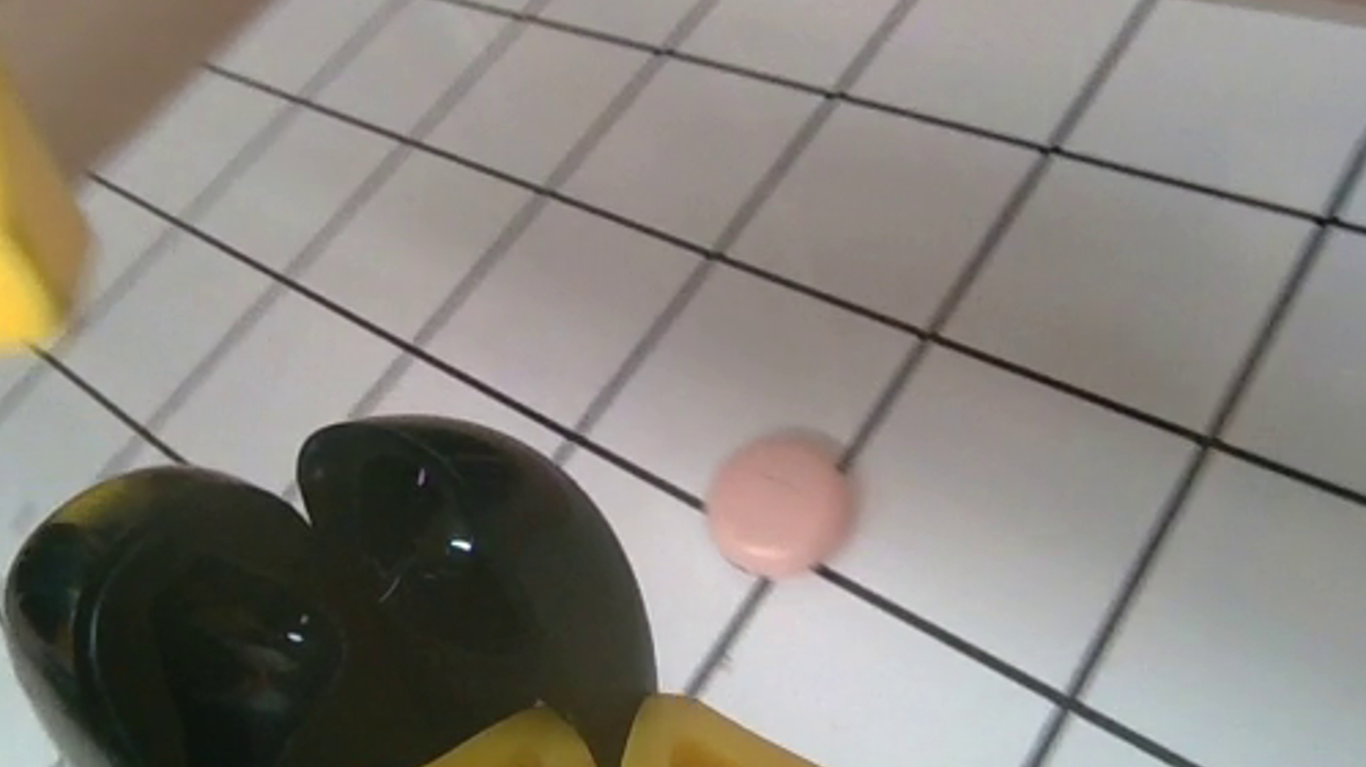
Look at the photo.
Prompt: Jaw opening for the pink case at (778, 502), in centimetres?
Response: 5.2 centimetres

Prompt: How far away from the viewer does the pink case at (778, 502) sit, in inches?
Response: 14.4 inches

